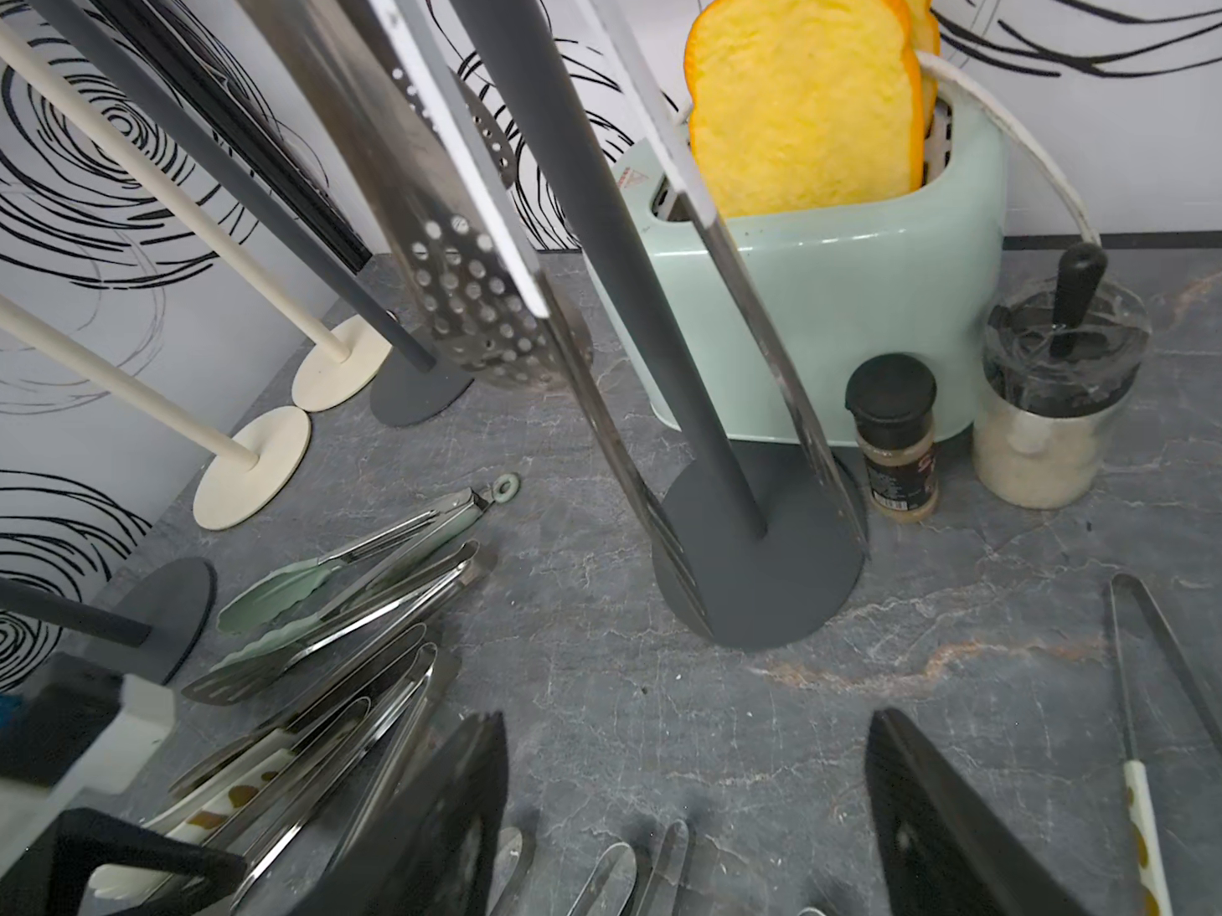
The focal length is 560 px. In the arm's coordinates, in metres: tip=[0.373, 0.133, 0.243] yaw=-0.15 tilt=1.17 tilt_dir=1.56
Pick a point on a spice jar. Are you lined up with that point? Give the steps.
Spice jar: at (891, 441)
Where the gripper would land if it went straight down: (841, 847)
Error right in the picture ≈ 0.057 m
Error up in the picture ≈ 0.143 m
Picture right, in the arm's axes = (cos(yaw), sin(yaw)) = (cos(-0.15), sin(-0.15)) = (0.989, -0.149)
Picture up, in the arm's axes = (-sin(yaw), cos(yaw)) = (0.149, 0.989)
Move = error right × picture right + error up × picture up = 0.057 × (0.989, -0.149) + 0.143 × (0.149, 0.989) = (0.078, 0.133) m
New position = tip + move = (0.373, 0.133) + (0.078, 0.133) = (0.451, 0.266) m
Distance to move = √(0.078² + 0.133²) = 0.154 m
Lined up (within 0.02 m)? 0.154 ≥ 0.02, so no
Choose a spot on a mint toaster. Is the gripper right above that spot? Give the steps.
Mint toaster: at (837, 285)
Where the gripper would land if it went straight down: (841, 847)
Error right in the picture ≈ 0.046 m
Error up in the picture ≈ 0.194 m
Picture right, in the arm's axes = (cos(yaw), sin(yaw)) = (cos(-0.15), sin(-0.15)) = (0.989, -0.149)
Picture up, in the arm's axes = (-sin(yaw), cos(yaw)) = (0.149, 0.989)
Move = error right × picture right + error up × picture up = 0.046 × (0.989, -0.149) + 0.194 × (0.149, 0.989) = (0.074, 0.185) m
New position = tip + move = (0.373, 0.133) + (0.074, 0.185) = (0.447, 0.318) m
Distance to move = √(0.074² + 0.185²) = 0.199 m
Lined up (within 0.02 m)? 0.199 ≥ 0.02, so no
